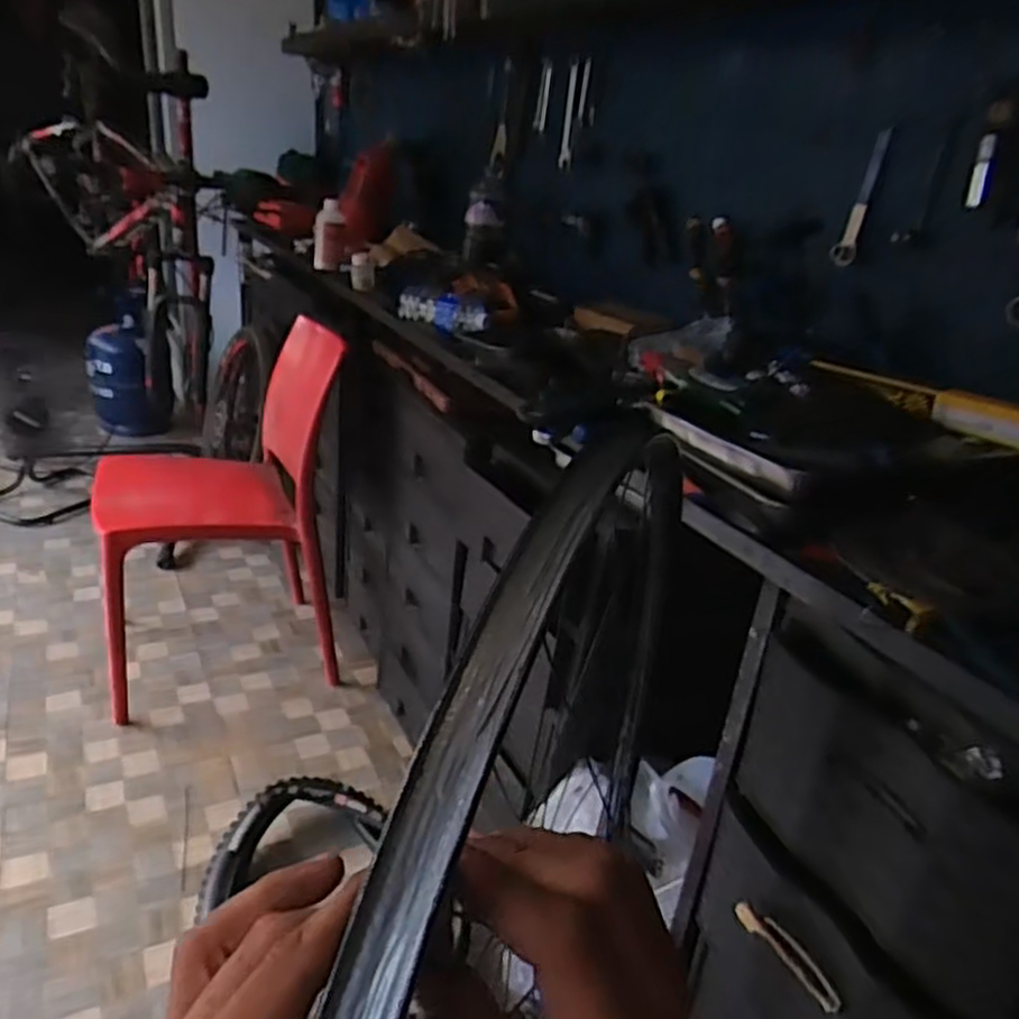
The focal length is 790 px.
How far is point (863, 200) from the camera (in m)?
1.10
